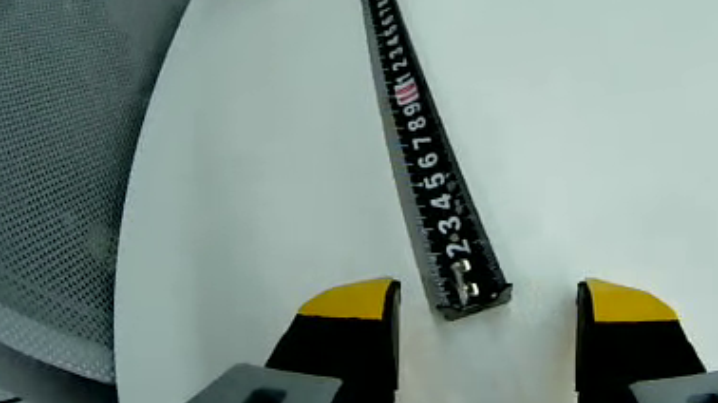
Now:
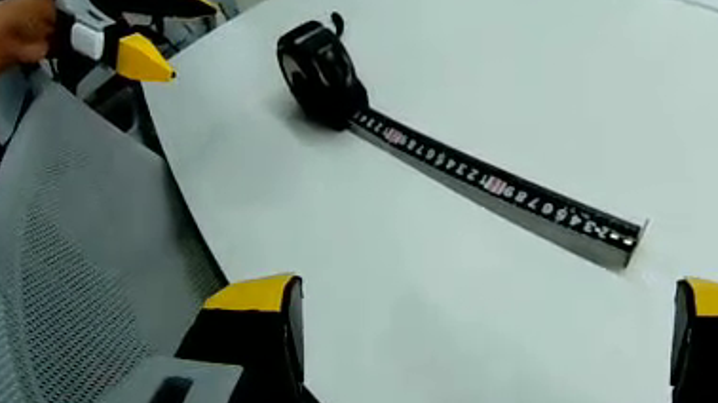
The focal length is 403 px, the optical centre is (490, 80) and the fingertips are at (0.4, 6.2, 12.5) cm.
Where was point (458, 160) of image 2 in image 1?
[401, 42]
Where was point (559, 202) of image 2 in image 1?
[446, 162]
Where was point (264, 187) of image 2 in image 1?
out of view
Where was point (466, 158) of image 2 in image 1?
[407, 44]
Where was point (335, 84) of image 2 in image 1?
out of view
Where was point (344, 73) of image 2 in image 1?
out of view
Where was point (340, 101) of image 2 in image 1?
out of view
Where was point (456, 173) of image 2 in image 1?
[388, 55]
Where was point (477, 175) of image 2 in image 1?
[402, 69]
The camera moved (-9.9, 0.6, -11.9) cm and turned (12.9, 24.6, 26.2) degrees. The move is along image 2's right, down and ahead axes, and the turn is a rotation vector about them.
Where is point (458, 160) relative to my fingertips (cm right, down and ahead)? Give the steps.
Same point in image 1: (401, 42)
Lens distortion: small
Corrected for the turn = (401, 42) rotated by (-12.9, -24.6, -26.2) degrees = (201, 234)
Shift in x = 201 - 458 = -257 px
Pixels from centre = 201 - 490 = -289 px
Depth = (focal length * move right - pixels from centre * move ahead) / shift = (403 * (-9.9) - (-289) * (-11.9)) / (-257) = (-3989.7 - 3439.1) / (-257) = -7428.8 / (-257) = 28.9 cm
Right of the camera = (x - centre x) * depth / focal length = (458 - 490) * 28.9 / 403 = -2.3 cm
Down from the camera = (y - centre y) * depth / focal length = (160 - 80) * 28.9 / 403 = 5.7 cm
From the fingertips = (right, down, depth) - fingertips = (-2.3, 5.7, 28.9) - (0.4, 6.2, 12.5) = (-2.7, -0.5, 16.4) cm
Between the fingers? no
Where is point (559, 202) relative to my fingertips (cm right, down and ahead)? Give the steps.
Same point in image 1: (446, 162)
Lens distortion: small
Corrected for the turn = (446, 162) rotated by (-12.9, -24.6, -26.2) degrees = (321, 339)
Shift in x = 321 - 559 = -238 px
Pixels from centre = 321 - 490 = -169 px
Depth = (focal length * move right - pixels from centre * move ahead) / shift = (403 * (-9.9) - (-169) * (-11.9)) / (-238) = (-3989.7 - 2011.1) / (-238) = -6000.8 / (-238) = 25.2 cm
Right of the camera ≈ 4.5 cm
Down from the camera ≈ 7.9 cm
From the fingertips = (right, down, depth) - fingertips = (4.5, 7.9, 25.2) - (0.4, 6.2, 12.5) = (4.1, 1.7, 12.7) cm
Between the fingers? no
